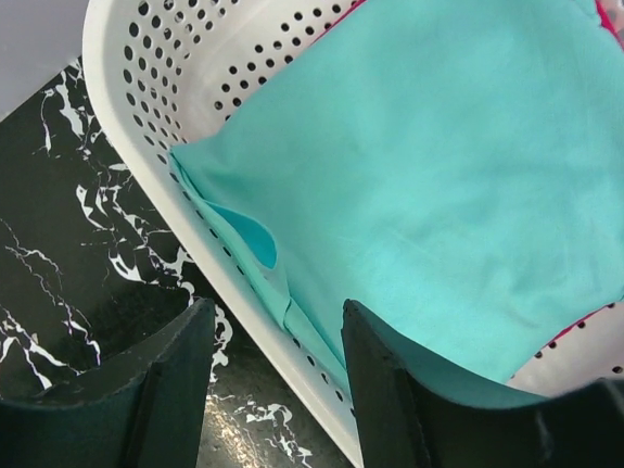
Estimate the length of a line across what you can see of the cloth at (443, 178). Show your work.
Actual size: about 21.1 cm
Edges: (336, 28), (554, 333)
Apparent size = sqrt((554 - 336)^2 + (333 - 28)^2) = 375 px
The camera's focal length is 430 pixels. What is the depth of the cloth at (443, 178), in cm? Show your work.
Depth = focal length * actual size / apparent size = 430 * 21.1 / 375 = 24.2 cm
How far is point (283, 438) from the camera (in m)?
0.29
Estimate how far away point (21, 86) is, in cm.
27.6
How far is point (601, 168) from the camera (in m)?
0.22
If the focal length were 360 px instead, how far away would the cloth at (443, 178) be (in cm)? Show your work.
Depth = focal length * actual size / apparent size = 360 * 21.1 / 375 = 20.3 cm
